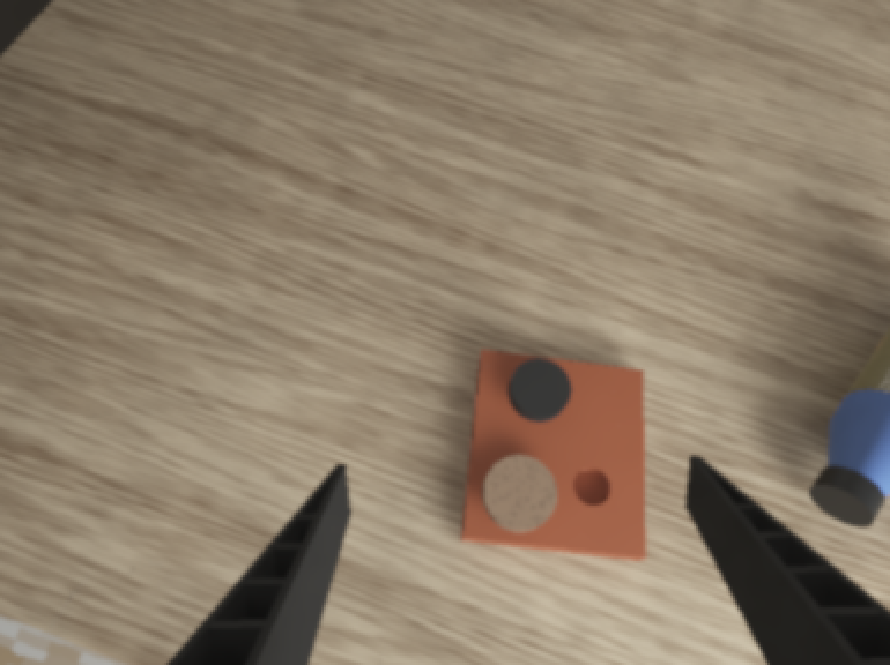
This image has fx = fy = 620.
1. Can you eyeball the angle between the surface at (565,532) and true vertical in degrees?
90°
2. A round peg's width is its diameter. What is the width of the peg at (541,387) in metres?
0.03 meters
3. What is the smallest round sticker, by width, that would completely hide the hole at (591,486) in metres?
0.02 meters
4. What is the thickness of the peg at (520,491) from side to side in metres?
0.04 meters
